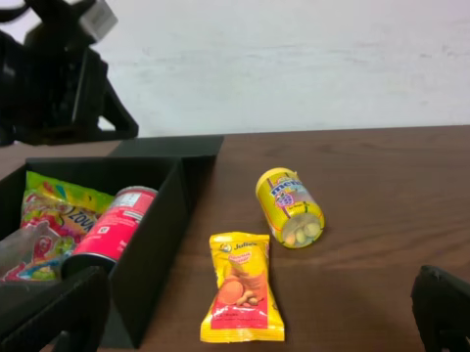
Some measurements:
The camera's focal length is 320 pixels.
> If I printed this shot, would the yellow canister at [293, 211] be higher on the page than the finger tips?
yes
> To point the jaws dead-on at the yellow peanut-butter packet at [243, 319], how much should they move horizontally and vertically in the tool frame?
left: 1.1 cm / down: 13.6 cm
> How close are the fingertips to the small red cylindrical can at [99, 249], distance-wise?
approx. 20.9 cm
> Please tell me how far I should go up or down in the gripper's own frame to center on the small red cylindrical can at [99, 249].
down: 9.2 cm
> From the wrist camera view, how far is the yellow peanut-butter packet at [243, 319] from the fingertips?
approx. 17.3 cm
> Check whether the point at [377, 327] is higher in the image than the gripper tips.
no
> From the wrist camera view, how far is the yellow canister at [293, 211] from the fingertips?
approx. 22.0 cm
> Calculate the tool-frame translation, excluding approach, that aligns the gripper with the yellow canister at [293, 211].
right: 3.4 cm / down: 9.1 cm
